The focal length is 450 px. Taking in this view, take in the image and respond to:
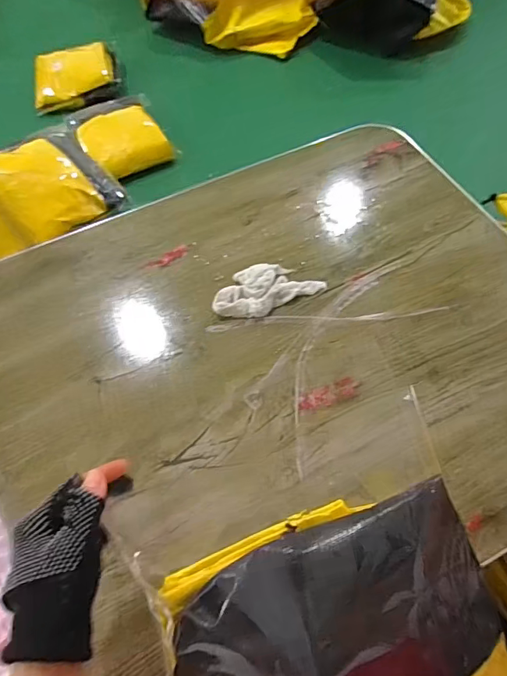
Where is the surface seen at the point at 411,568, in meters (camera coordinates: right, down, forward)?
(0.114, 0.165, 0.308)

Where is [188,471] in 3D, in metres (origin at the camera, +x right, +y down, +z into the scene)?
(-0.068, 0.141, 0.461)

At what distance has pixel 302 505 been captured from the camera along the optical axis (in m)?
0.43

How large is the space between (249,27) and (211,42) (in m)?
0.15

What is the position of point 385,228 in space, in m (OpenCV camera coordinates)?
(0.181, -0.148, 0.616)

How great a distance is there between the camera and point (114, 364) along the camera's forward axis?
52.9 cm

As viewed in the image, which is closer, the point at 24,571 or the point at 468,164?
the point at 24,571

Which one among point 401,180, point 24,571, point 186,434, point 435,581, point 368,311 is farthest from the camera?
point 401,180

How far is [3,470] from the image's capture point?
18.39 inches

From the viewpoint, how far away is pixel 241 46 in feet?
5.67

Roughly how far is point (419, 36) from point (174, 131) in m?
0.94

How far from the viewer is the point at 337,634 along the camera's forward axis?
0.29 m

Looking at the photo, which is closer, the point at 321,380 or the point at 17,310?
the point at 321,380

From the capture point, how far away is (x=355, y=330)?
53.4 centimetres

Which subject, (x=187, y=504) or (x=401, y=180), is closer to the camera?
(x=187, y=504)

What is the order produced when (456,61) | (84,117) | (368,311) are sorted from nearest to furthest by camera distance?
(368,311), (84,117), (456,61)

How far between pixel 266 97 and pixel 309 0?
0.39 meters

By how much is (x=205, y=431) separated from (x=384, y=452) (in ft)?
0.62

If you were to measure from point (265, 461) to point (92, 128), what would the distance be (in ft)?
4.28

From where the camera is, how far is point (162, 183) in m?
1.35

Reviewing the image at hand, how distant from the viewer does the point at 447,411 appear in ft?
1.58

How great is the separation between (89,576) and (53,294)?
41.0 centimetres

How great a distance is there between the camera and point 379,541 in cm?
31.2
